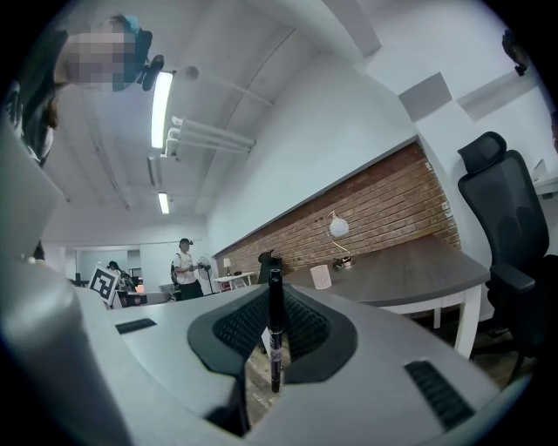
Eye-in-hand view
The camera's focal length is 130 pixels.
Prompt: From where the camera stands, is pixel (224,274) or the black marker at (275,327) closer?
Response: the black marker at (275,327)

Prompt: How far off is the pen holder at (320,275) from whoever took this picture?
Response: 0.60 m

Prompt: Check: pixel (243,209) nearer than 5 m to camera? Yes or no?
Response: yes

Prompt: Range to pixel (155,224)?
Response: 3.62 m

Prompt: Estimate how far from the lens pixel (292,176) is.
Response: 1.45 m

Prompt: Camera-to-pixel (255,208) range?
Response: 2.04 m

